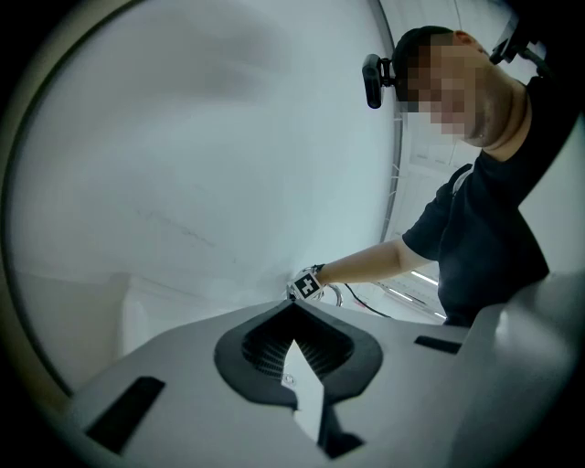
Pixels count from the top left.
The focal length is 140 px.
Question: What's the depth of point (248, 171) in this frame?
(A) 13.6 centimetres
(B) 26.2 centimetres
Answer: (B) 26.2 centimetres

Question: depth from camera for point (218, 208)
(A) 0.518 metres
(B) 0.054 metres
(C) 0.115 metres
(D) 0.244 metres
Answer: (D) 0.244 metres

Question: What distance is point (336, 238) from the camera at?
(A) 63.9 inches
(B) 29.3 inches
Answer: (B) 29.3 inches

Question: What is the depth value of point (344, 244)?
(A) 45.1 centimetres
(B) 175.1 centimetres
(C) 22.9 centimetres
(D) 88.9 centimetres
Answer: (D) 88.9 centimetres

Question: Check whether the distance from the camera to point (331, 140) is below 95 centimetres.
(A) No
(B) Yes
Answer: (B) Yes

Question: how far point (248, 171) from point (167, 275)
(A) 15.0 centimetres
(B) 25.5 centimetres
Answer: (B) 25.5 centimetres

